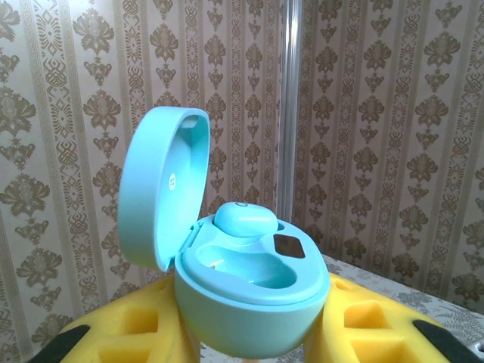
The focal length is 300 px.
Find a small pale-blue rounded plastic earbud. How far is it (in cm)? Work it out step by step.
Position in the image: (240, 219)
Endpoints: (214, 219), (277, 219)
Size in pixels = 277 - 214 = 63 px
Actual size ≈ 2.0 cm
Depth = focal length * actual size / size in pixels = 300 * 2.0 / 63 = 9.5 cm
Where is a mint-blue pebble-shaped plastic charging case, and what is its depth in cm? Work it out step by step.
Position in the image: (222, 275)
Endpoints: (131, 143), (299, 344)
Size in pixels = sqrt((299 - 131)^2 + (344 - 143)^2) = 262 px
Actual size ≈ 5.7 cm
Depth = focal length * actual size / size in pixels = 300 * 5.7 / 262 = 6.5 cm
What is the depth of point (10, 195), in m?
0.476
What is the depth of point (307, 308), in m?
0.061
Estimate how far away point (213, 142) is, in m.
0.766
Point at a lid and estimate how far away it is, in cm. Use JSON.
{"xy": [144, 209], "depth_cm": 5.9}
